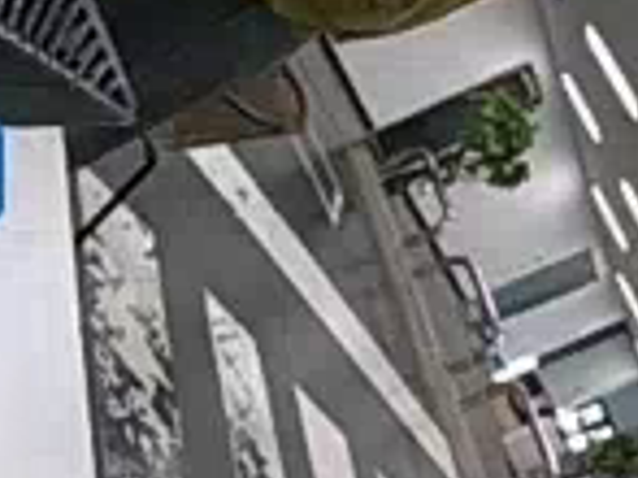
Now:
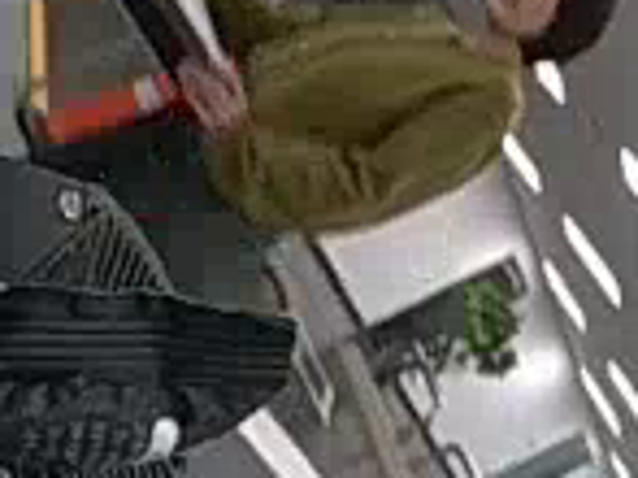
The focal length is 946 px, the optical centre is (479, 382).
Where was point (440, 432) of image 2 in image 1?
[447, 243]
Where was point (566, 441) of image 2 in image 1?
[573, 257]
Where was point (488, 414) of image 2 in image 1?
[497, 228]
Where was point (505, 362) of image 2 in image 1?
[517, 175]
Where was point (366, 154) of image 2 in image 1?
out of view
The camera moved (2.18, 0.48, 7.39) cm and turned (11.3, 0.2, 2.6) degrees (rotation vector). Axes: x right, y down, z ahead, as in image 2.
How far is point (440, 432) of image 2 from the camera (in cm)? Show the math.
In image 1: (447, 243)
Lens distortion: small
Without the rotation = (447, 243) rotated by (-11.3, -0.2, -2.6) degrees = (442, 432)
Disparity in x = 442 - 440 = 2 px, too small to triangulate
Depth: about 855.6 cm
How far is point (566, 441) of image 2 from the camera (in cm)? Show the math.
In image 1: (573, 257)
Lens distortion: small
Without the rotation = (573, 257) rotated by (-11.3, -0.2, -2.6) degrees = (568, 440)
Disparity in x = 568 - 566 = 2 px, too small to triangulate
Depth: about 850.0 cm
